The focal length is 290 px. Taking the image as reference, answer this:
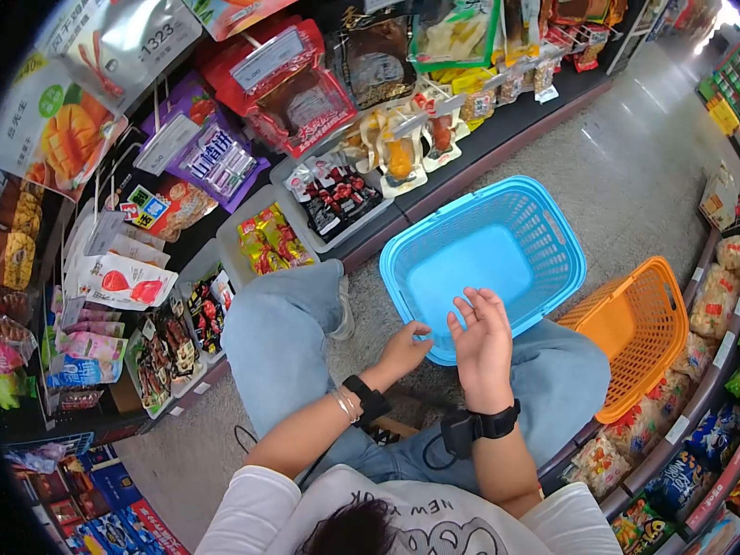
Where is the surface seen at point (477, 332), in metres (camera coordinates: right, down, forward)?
(0.134, 0.070, 0.337)

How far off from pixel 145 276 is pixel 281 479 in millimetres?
431

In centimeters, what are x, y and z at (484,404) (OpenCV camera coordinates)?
(12.6, 14.3, 28.0)

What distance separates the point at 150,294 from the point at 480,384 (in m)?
0.595

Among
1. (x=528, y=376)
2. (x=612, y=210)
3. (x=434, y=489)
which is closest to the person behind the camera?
(x=434, y=489)

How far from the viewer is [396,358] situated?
0.422 metres

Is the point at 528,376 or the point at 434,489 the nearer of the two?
the point at 434,489

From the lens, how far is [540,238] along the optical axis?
0.657 meters

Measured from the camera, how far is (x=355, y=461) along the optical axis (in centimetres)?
41.8

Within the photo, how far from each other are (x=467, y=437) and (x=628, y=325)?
32.96 inches

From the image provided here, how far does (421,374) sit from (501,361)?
1.824 ft

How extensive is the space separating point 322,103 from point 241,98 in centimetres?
13.7

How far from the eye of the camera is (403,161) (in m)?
0.597

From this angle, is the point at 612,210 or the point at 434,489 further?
the point at 612,210

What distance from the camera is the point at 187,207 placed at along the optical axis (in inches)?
17.10

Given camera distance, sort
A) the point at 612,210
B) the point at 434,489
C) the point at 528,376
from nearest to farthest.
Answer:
the point at 434,489 < the point at 528,376 < the point at 612,210

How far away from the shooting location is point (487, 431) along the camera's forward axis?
11.00 inches

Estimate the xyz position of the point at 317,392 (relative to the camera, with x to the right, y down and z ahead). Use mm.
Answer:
(-82, 173, 403)

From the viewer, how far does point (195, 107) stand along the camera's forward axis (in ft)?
0.923

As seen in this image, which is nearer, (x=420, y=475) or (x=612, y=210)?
(x=420, y=475)

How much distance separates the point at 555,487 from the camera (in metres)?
0.549

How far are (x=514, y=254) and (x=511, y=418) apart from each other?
0.614 m

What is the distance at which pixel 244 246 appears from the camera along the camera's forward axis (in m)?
0.796
